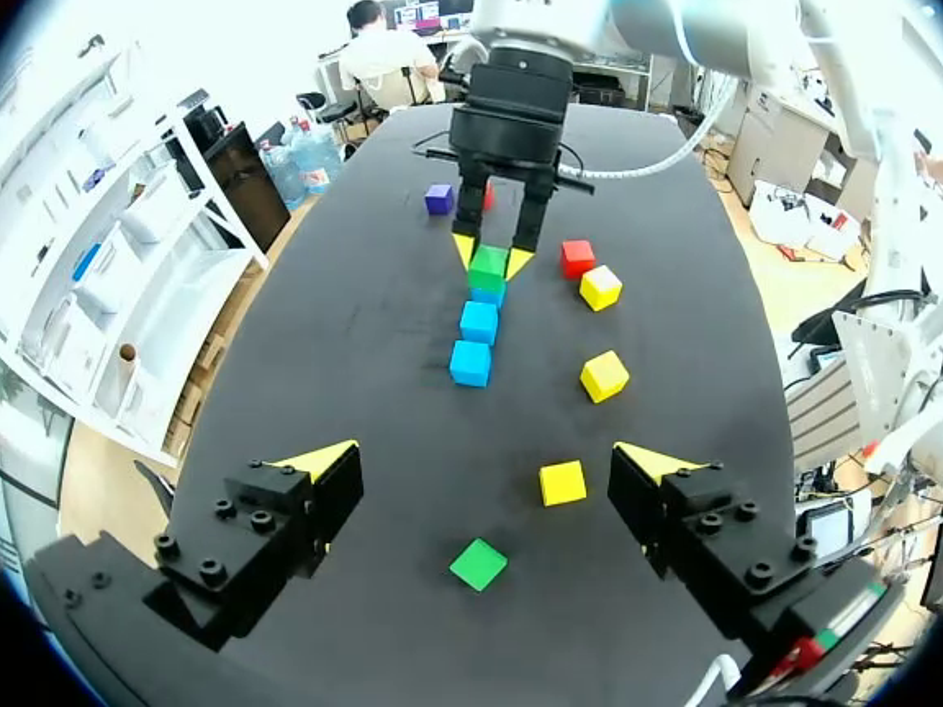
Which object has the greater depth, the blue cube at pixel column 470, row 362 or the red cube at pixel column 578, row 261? the red cube
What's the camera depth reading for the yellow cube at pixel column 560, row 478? 23.8 centimeters
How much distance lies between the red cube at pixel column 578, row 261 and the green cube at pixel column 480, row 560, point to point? 30.1 centimeters
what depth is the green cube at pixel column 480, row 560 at 20.9 centimeters
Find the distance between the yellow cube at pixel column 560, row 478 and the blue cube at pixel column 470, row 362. 12.7 centimeters
